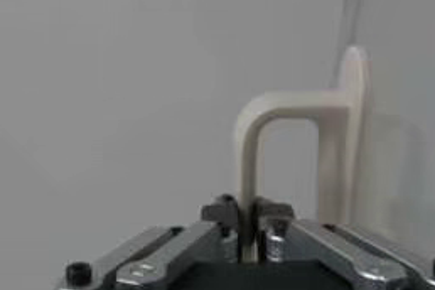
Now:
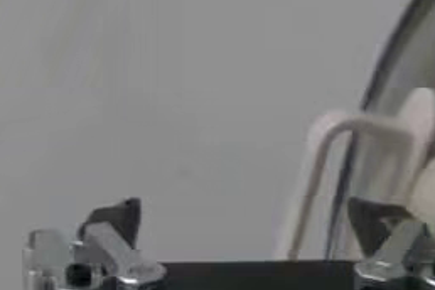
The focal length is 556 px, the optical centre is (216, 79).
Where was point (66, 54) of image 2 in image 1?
out of view
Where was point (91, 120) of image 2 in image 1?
out of view
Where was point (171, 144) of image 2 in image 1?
out of view
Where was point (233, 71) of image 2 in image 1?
out of view
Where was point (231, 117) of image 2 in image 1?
out of view
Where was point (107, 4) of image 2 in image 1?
out of view
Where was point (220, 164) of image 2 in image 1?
out of view
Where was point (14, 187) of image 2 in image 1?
out of view
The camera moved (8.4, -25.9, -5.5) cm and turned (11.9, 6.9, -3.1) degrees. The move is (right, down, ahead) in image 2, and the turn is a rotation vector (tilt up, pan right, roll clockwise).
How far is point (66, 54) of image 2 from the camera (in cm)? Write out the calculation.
In image 1: out of view, so can't triangulate
Depth by eye ≈ 55.8 cm
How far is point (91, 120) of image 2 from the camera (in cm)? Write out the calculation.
In image 1: out of view, so can't triangulate
Depth by eye ≈ 56.4 cm
